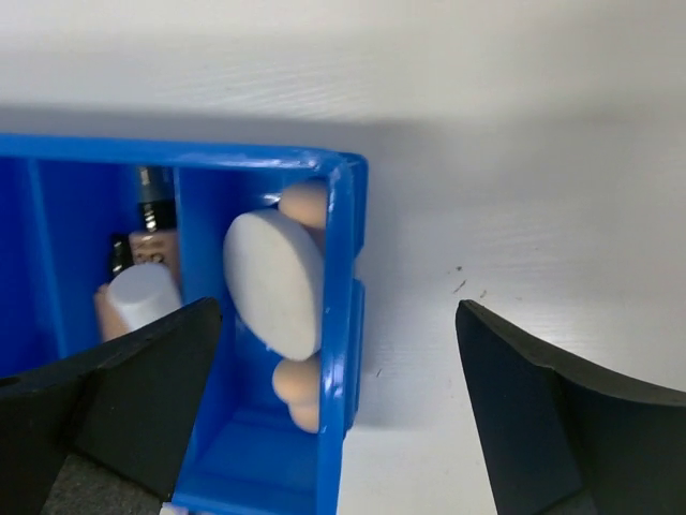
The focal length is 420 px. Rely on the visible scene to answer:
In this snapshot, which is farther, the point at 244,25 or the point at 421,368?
the point at 421,368

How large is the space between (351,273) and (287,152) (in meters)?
0.06

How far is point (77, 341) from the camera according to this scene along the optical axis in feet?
0.85

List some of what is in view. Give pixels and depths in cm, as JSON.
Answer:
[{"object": "round cream puff", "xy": [274, 284], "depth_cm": 23.0}]

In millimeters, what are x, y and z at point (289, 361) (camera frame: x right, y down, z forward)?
(-39, 66, 259)

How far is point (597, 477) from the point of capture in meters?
0.07

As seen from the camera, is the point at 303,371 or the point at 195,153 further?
the point at 303,371

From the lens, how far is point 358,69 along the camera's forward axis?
234mm

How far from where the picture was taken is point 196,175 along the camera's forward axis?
0.22 meters

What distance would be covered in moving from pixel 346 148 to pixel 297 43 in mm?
64

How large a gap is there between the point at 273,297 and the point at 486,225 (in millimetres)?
129

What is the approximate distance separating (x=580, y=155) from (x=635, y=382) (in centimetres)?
18.2

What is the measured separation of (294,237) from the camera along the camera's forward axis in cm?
21.3

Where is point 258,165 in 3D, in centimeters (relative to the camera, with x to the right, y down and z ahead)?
(-3.8, -3.6, 17.2)

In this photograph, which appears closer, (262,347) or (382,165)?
(382,165)

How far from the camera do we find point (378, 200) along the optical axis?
0.825ft

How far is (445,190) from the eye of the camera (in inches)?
9.57

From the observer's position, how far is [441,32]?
0.727 feet
